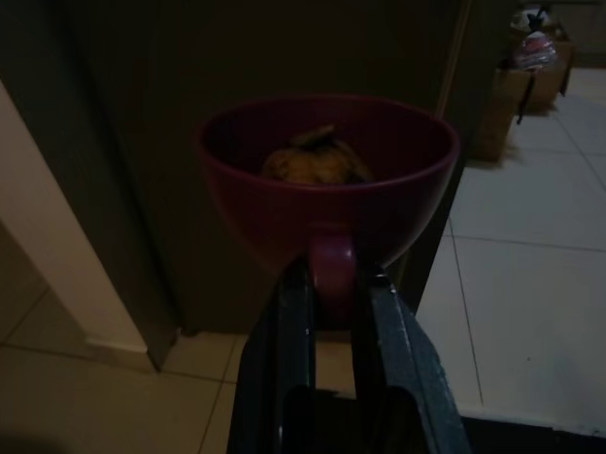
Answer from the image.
Depth reading at point 197,441, in cm? A rough figure will do. Just the number.
80
Tell me how far into the scene point 125,152 sits, measured from the camera. In cm, please. A rough figure will do. Just the number.
62
For my depth test, please say which of point 123,391 and point 351,153 is the farther object.
point 123,391
Say whether point 210,118 is located less than 10 centimetres from the camera that shot this. True or false?
false
Which of point 434,119 and point 17,377 is at the front, depth-wise?
point 434,119
how far away is point 210,118 from point 351,153
In cm, please. A rough figure will do. Just the number.
5
